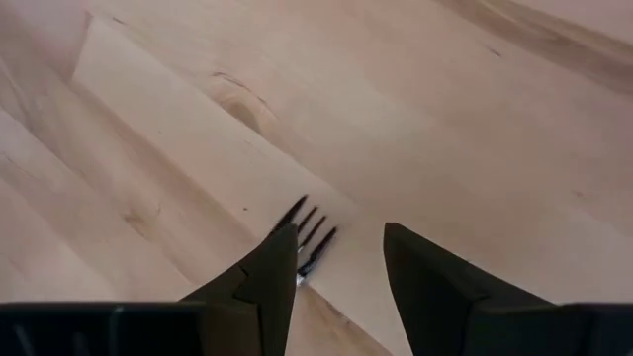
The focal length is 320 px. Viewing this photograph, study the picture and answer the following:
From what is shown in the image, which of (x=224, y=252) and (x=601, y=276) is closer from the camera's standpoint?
(x=601, y=276)

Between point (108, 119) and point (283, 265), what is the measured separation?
0.562ft

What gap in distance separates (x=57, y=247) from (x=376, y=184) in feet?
0.740

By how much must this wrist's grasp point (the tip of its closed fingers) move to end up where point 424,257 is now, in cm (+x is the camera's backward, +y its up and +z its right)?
(3.1, 0.0, 1.7)

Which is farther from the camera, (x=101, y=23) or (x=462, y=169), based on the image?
(x=101, y=23)

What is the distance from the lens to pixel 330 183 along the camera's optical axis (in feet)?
0.460

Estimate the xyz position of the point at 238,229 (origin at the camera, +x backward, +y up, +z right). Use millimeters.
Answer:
(-161, -24, -38)

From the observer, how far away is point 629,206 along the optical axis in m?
0.102

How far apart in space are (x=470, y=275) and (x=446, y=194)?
2.29 inches

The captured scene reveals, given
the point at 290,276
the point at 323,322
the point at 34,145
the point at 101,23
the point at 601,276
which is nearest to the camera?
the point at 290,276

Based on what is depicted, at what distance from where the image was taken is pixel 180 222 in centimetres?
17.6

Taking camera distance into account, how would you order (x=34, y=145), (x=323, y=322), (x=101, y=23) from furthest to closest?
(x=34, y=145), (x=101, y=23), (x=323, y=322)

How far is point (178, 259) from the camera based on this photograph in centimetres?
17.9

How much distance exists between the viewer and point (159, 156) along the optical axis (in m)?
0.177

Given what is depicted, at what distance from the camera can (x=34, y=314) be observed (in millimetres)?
35

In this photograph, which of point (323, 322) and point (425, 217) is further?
point (323, 322)

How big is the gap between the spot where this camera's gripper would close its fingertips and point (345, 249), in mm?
33

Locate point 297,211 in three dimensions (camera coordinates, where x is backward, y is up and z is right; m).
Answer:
(-0.147, -0.014, -0.008)

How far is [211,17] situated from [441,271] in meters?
0.153

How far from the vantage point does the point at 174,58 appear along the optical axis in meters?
0.167

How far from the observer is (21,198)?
0.229 meters

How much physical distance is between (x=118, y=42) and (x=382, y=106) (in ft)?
0.512

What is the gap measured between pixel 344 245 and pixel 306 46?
0.289ft

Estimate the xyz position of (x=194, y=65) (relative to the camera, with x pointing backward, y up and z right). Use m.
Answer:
(-0.163, 0.059, -0.061)

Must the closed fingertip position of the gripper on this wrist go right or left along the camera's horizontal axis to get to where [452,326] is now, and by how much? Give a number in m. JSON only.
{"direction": "right", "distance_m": 0.018}

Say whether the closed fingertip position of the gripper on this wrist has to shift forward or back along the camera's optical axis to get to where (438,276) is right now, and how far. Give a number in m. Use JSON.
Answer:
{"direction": "back", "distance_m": 0.039}

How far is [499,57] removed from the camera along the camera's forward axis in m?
0.112
